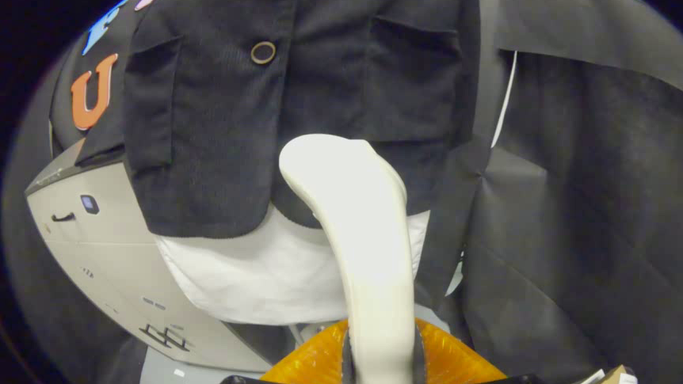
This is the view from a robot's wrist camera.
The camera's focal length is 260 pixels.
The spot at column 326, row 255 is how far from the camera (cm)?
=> about 26.8 cm
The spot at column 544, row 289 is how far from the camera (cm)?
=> about 56.2 cm
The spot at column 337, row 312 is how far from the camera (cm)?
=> about 30.3 cm
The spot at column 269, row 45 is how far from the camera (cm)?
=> about 18.2 cm
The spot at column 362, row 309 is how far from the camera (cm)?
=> about 10.1 cm
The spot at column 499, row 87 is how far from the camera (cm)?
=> about 63.0 cm
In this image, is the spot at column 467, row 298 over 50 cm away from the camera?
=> yes
